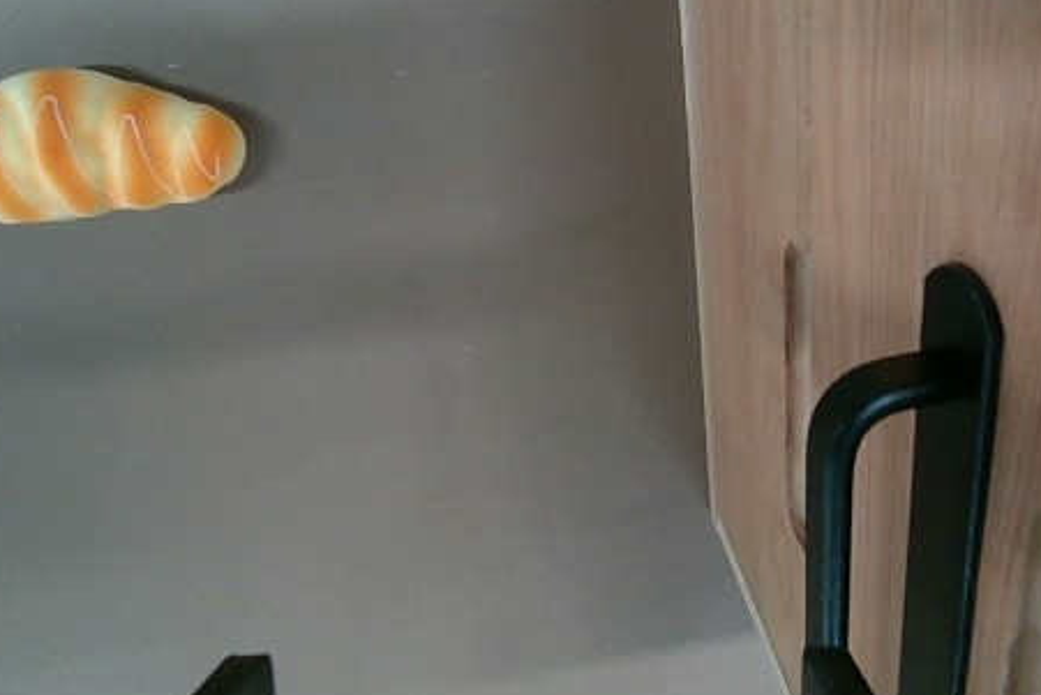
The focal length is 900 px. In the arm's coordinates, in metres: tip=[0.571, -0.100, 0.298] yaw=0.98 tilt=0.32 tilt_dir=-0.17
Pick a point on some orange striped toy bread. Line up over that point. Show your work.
Orange striped toy bread: at (56, 144)
Going straight down, the gripper lands at: (484, 174)
Error right in the picture ≈ -0.170 m
Error up in the picture ≈ 0.031 m
Picture right, in the arm's axes = (cos(yaw), sin(yaw)) = (cos(0.98), sin(0.98)) = (0.557, 0.830)
Picture up, in the arm's axes = (-sin(yaw), cos(yaw)) = (-0.830, 0.557)
Move = error right · picture right + error up · picture up = -0.170 · (0.557, 0.830) + 0.031 · (-0.830, 0.557) = (-0.120, -0.124) m
Goal = tip + move = (0.571, -0.100) + (-0.120, -0.124) = (0.451, -0.224) m
Length of the move = √((-0.120)² + (-0.124)²) = 0.173 m
Lined up before the move (within 0.02 m)? 0.173 ≥ 0.02, so no
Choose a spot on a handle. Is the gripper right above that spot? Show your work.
Handle: at (949, 379)
Going straight down, the gripper lands at: (484, 174)
Error right in the picture ≈ 0.092 m
Error up in the picture ≈ 0.027 m, after correcting for the viewing angle (in raw pixels, the point is below the landing spot)
Picture right, in the arm's axes = (cos(yaw), sin(yaw)) = (cos(0.98), sin(0.98)) = (0.557, 0.830)
Picture up, in the arm's axes = (-sin(yaw), cos(yaw)) = (-0.830, 0.557)
Move = error right · picture right + error up · picture up = 0.092 · (0.557, 0.830) + 0.027 · (-0.830, 0.557) = (0.029, 0.091) m
Goal = tip + move = (0.571, -0.100) + (0.029, 0.091) = (0.600, -0.009) m
Length of the move = √(0.029² + 0.091²) = 0.096 m
Lined up (within 0.02 m)? 0.096 ≥ 0.02, so no
